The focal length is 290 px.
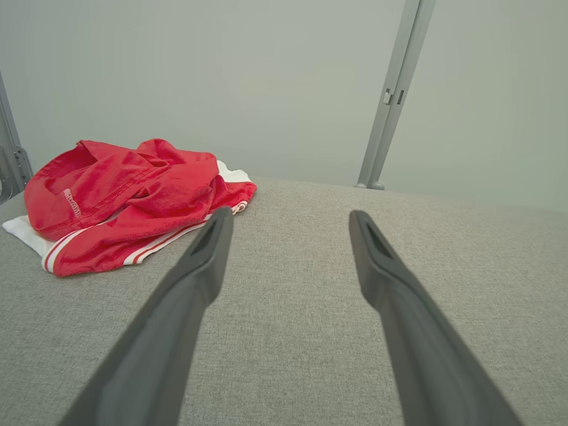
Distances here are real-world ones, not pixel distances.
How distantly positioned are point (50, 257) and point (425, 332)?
1.006 ft

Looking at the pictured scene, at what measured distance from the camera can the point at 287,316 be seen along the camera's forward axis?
25.0 centimetres

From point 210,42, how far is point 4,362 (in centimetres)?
65.1

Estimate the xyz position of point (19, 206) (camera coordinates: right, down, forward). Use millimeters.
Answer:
(-332, -7, 345)

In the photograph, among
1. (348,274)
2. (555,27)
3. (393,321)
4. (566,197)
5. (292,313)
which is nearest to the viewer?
(393,321)

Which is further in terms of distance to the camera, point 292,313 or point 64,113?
point 64,113

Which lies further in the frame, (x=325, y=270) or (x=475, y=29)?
(x=475, y=29)

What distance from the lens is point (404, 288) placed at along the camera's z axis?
2.87 inches

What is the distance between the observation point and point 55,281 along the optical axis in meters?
0.250

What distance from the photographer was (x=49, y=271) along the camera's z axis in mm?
256

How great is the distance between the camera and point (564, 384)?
0.230 metres

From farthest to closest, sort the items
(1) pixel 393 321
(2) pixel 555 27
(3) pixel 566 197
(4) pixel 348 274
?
(3) pixel 566 197
(2) pixel 555 27
(4) pixel 348 274
(1) pixel 393 321

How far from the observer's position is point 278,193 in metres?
0.432

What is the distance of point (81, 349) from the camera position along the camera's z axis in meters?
0.206

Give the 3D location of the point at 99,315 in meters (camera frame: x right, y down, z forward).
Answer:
(-0.149, 0.082, 0.229)

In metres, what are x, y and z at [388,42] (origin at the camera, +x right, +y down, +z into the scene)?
(0.232, -0.381, 0.631)

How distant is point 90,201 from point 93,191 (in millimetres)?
13

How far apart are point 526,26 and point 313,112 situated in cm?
51.1

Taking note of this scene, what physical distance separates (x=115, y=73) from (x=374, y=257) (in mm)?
788

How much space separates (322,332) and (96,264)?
0.686ft

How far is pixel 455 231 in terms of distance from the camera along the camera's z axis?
40.3 cm

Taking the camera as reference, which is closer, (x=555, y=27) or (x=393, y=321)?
(x=393, y=321)

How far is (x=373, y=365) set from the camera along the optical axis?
22.5 centimetres
